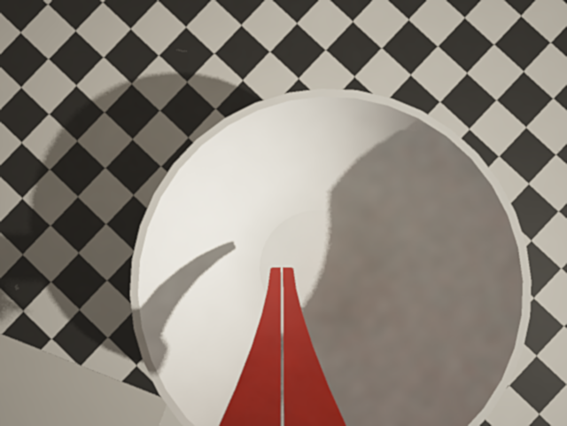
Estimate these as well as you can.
Operator: The gripper needs to line up with the bowl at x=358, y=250; what side-to-side move does that take?
Robot: I'd say 4.0 cm to the right.
Operator: How far from the camera would you say the bowl is?
Robot: 14.9 cm, roughly.
Operator: Advance the TCP 2 cm along its approach direction: would it remain short of the spot at x=66, y=209? Reply YES or NO.
Robot: YES
Operator: Must the end effector translate rightward to align with the spot at x=203, y=163? Reply YES or NO.
Robot: NO
Operator: Say the depth of the spot at x=258, y=187.
Robot: Roughly 14.1 cm.
Operator: How much more forward travel do the fingers need to be level with the spot at x=203, y=163?
Robot: Estimated 1.6 cm.
